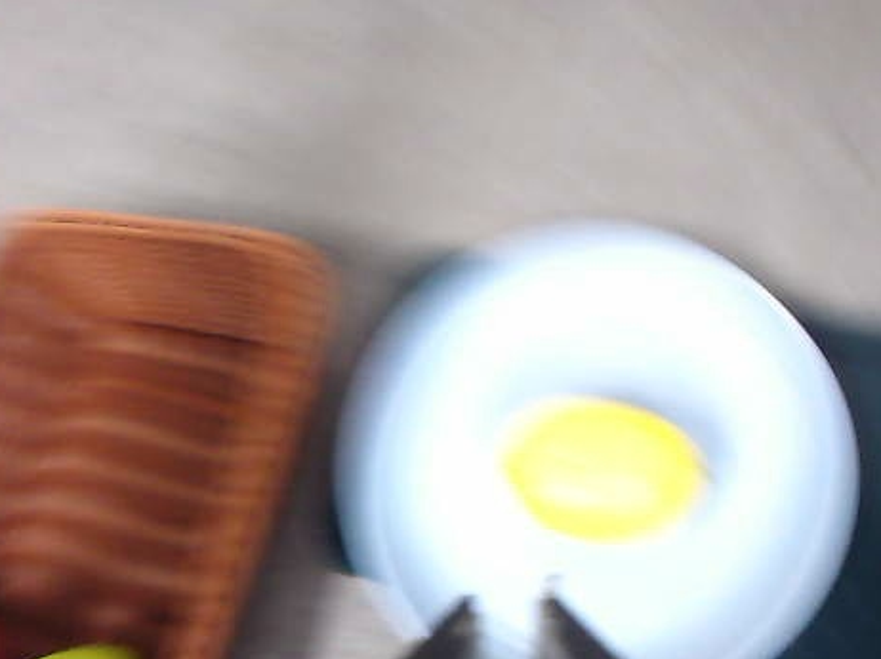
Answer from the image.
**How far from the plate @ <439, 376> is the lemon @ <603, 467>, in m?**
0.103 metres

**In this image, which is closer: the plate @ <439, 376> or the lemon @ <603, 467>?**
the lemon

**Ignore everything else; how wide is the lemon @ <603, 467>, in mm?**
54 millimetres

